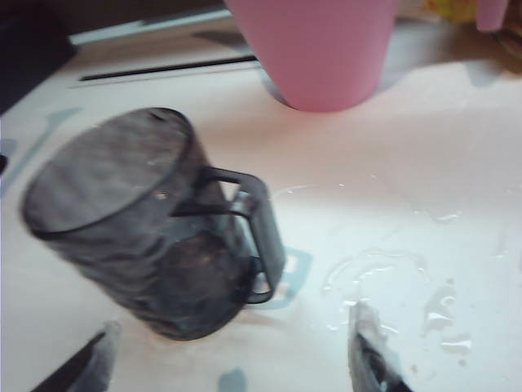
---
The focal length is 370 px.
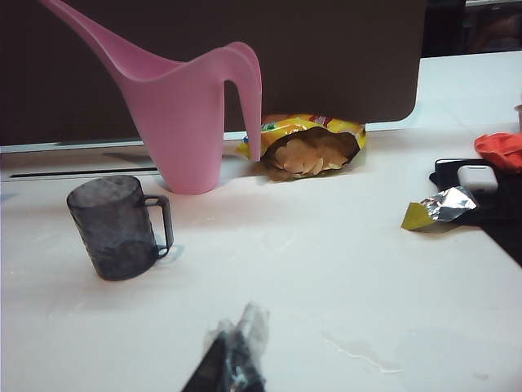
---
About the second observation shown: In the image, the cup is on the left.
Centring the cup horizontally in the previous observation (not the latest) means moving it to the right.
